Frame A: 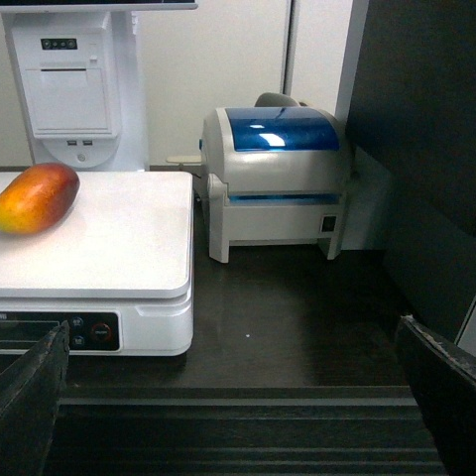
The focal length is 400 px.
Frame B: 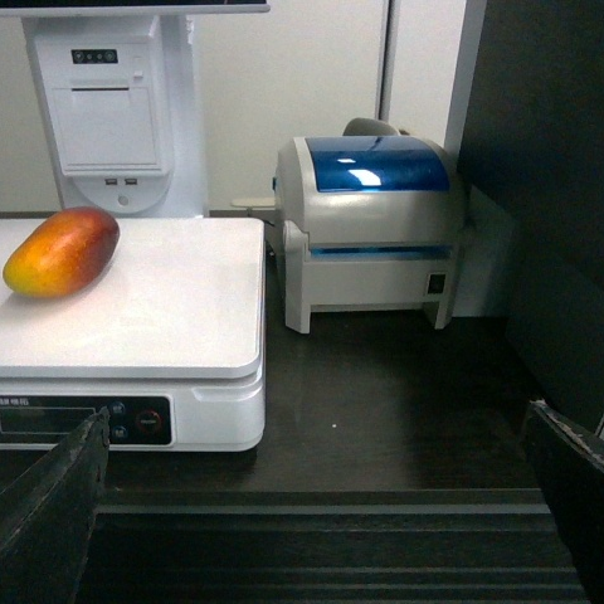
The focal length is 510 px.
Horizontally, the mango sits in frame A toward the left.
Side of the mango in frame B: left.
